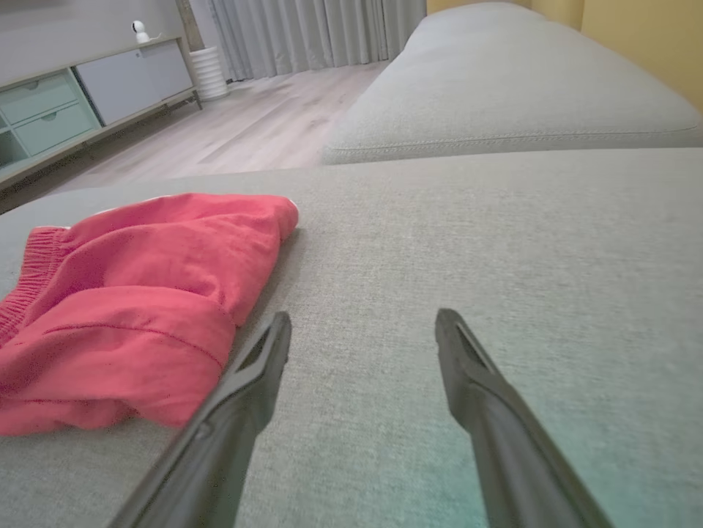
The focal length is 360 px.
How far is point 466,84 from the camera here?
0.615 metres

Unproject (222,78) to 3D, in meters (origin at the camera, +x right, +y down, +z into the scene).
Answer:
(-1.064, -1.535, 3.125)

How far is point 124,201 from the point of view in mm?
396

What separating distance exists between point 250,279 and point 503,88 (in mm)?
547

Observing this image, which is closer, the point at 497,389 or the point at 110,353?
the point at 497,389

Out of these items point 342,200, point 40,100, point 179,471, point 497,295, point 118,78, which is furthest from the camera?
point 118,78

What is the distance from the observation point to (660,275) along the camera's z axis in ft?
0.566

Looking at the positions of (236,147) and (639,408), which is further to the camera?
(236,147)

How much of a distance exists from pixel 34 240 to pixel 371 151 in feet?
1.398

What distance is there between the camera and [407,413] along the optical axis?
5.48 inches

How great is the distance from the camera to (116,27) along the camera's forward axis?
254.3cm

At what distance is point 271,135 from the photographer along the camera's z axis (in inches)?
77.36

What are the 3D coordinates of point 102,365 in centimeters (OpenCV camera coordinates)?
(-10.6, 4.3, 15.1)

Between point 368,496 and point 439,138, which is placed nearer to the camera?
point 368,496

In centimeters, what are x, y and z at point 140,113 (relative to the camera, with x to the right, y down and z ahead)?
(-131.7, -93.7, 233.1)

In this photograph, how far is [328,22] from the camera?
3254mm

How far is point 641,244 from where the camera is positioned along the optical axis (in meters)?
0.192

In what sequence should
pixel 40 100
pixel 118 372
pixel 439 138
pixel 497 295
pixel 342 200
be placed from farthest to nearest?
pixel 40 100
pixel 439 138
pixel 342 200
pixel 497 295
pixel 118 372

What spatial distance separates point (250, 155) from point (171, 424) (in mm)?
1722

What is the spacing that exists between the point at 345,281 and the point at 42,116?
7.589ft

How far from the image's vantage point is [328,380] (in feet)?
0.517

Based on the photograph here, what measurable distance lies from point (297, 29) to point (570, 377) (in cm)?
386.4

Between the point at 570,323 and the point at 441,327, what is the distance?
9.4 cm
